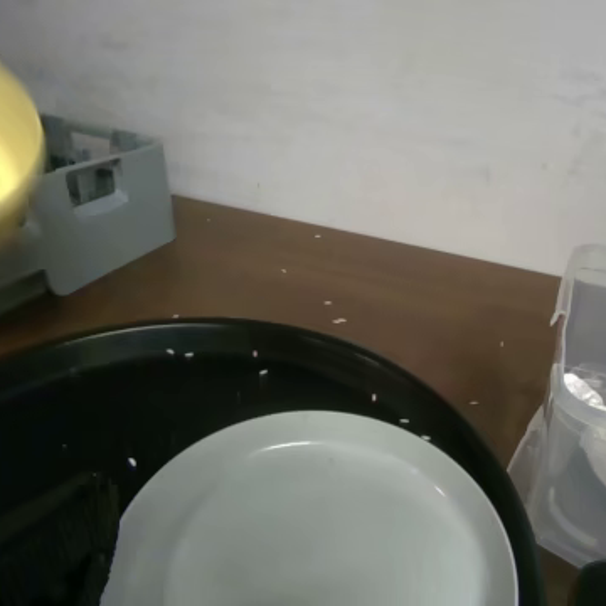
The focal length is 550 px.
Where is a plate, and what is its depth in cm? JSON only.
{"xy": [313, 510], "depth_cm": 29.0}
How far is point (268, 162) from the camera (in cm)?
65.1
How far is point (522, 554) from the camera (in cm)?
26.0
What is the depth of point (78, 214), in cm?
46.2
